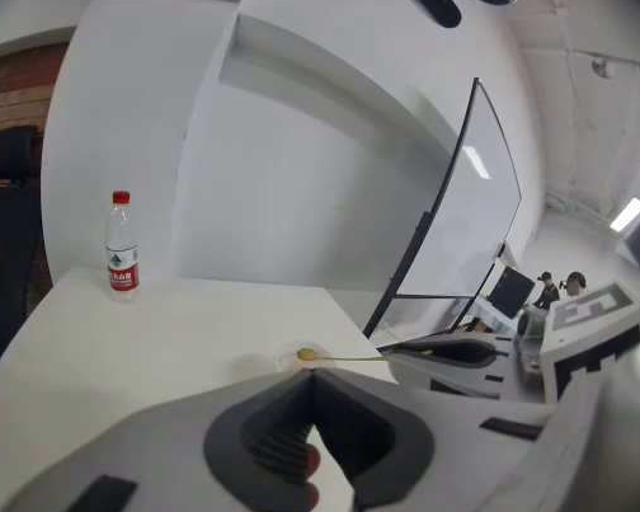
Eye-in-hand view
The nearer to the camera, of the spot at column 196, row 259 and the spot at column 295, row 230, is the spot at column 196, row 259.
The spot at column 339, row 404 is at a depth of 7 cm.
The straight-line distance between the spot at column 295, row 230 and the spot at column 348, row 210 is 25 cm.
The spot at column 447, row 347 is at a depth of 14 cm.
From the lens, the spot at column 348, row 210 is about 81 cm away.
